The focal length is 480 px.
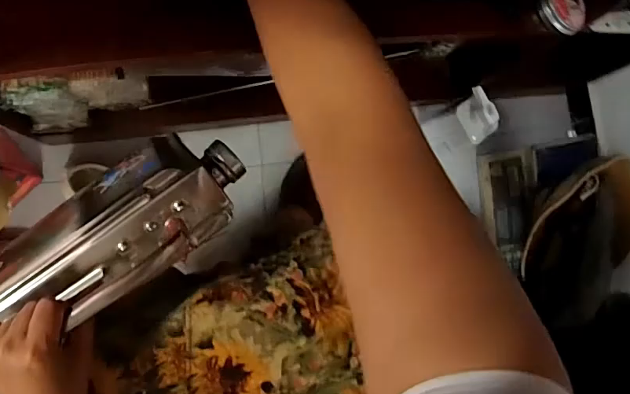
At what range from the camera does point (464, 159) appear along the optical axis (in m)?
0.94

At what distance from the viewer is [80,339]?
1.079 feet

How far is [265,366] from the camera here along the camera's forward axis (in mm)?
417

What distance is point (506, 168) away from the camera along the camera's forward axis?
96.5cm

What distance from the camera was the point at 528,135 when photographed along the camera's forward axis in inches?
39.26

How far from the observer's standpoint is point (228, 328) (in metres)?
0.41

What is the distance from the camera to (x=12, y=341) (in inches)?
11.32

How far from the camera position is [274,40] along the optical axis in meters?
0.34
